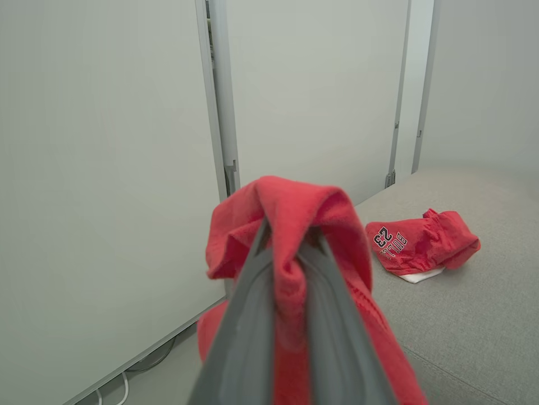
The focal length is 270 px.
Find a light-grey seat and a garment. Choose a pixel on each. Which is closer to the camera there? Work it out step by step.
Light-grey seat: at (489, 321), depth ≈ 40.1 cm
Garment: at (419, 246), depth ≈ 49.3 cm
Depths: 40.1 < 49.3
Closer: light-grey seat
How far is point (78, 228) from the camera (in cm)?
51.5
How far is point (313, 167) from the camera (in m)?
1.029
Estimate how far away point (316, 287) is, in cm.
7.2
